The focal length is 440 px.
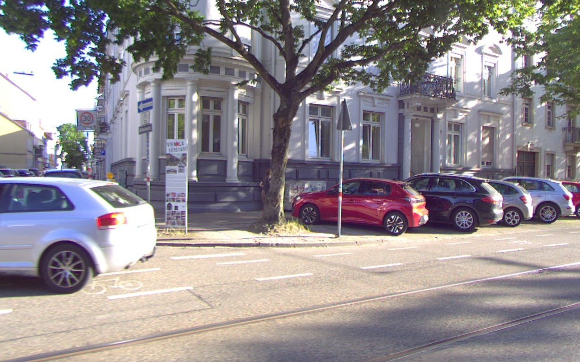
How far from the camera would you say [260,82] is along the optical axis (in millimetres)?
17189

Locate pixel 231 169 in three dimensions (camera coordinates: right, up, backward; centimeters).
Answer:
(-213, 40, -1601)

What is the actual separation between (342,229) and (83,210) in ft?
22.9

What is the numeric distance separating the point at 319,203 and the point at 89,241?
25.8 feet

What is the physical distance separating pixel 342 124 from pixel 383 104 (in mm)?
9992

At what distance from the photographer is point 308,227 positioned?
11.0 m

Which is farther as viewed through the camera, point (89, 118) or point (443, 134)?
point (443, 134)

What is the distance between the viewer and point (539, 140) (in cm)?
2668

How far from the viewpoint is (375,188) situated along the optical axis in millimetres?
12094

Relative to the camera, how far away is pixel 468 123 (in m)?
23.0

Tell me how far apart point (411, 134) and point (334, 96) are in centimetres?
605

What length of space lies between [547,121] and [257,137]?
20297 mm

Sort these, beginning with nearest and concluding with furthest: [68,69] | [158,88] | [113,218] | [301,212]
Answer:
1. [113,218]
2. [68,69]
3. [301,212]
4. [158,88]

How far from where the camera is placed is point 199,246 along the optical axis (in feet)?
28.3

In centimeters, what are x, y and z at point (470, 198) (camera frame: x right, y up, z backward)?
(538, -51, -1292)

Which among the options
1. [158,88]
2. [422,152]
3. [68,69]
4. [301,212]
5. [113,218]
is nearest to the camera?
[113,218]

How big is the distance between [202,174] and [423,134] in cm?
1145

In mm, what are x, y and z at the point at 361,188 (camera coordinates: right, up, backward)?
(2028, -198, -12390)

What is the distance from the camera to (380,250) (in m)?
8.85

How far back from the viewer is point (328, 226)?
38.4 ft

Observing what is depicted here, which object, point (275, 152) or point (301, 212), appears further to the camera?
point (301, 212)

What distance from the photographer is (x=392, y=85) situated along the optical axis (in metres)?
20.1

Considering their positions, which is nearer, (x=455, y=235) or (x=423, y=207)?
(x=455, y=235)
